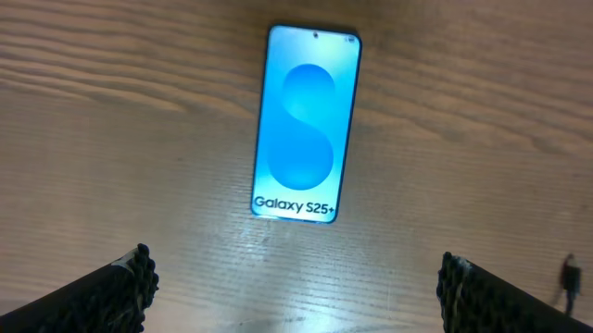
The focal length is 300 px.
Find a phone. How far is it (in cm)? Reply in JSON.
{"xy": [313, 55], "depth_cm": 23.7}
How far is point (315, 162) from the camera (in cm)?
25.1
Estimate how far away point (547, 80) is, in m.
0.252
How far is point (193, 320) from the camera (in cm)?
28.3
